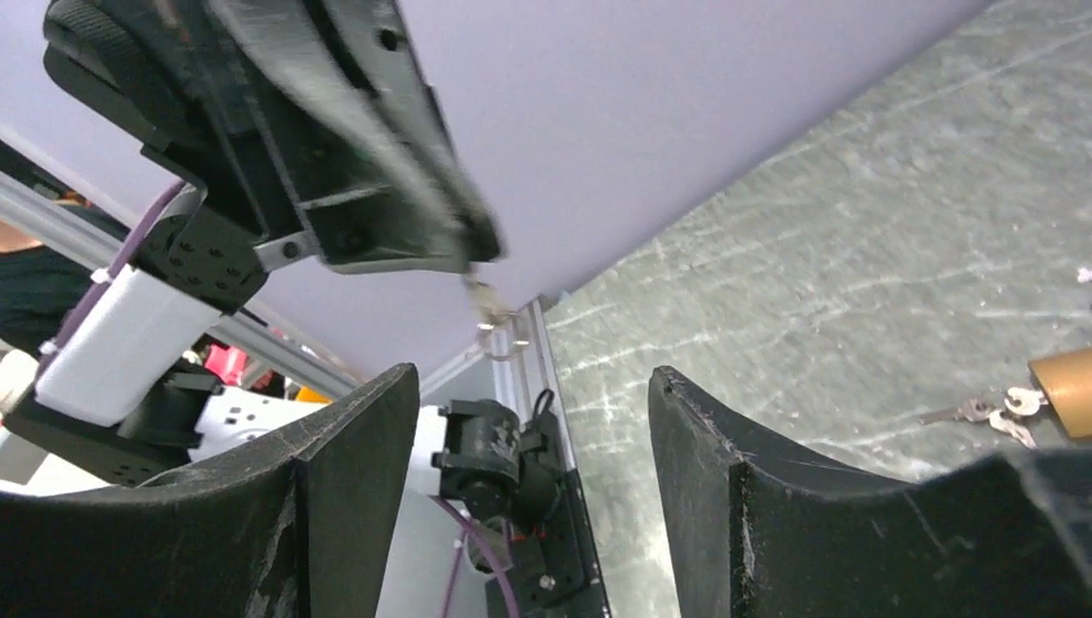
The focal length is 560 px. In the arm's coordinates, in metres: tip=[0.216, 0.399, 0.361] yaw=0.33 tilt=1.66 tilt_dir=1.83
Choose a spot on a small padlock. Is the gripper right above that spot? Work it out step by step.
Small padlock: pixel (1063, 370)
Going straight down, the gripper lands: below the image
Error right in the image ≈ 0.176 m
Error up in the image ≈ 0.135 m
Image right, in the arm's axes = (cos(yaw), sin(yaw)) = (cos(0.33), sin(0.33)) = (0.946, 0.324)
Image up, in the arm's axes = (-sin(yaw), cos(yaw)) = (-0.324, 0.946)
Move = error right × image right + error up × image up = 0.176 × (0.946, 0.324) + 0.135 × (-0.324, 0.946) = (0.123, 0.185) m
New position = tip + move = (0.216, 0.399) + (0.123, 0.185) = (0.339, 0.584) m
Length of the move = √(0.123² + 0.185²) = 0.222 m
Lined up (within 0.02 m)? 0.222 ≥ 0.02, so no
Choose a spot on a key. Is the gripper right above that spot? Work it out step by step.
Key: pixel (976, 408)
Going straight down, the gripper lands: below the image
Error right in the image ≈ 0.125 m
Error up in the image ≈ 0.136 m
Image right, in the arm's axes = (cos(yaw), sin(yaw)) = (cos(0.33), sin(0.33)) = (0.946, 0.324)
Image up, in the arm's axes = (-sin(yaw), cos(yaw)) = (-0.324, 0.946)
Move = error right × image right + error up × image up = 0.125 × (0.946, 0.324) + 0.136 × (-0.324, 0.946) = (0.074, 0.169) m
New position = tip + move = (0.216, 0.399) + (0.074, 0.169) = (0.290, 0.568) m
Length of the move = √(0.074² + 0.169²) = 0.184 m
Lined up (within 0.02 m)? 0.184 ≥ 0.02, so no
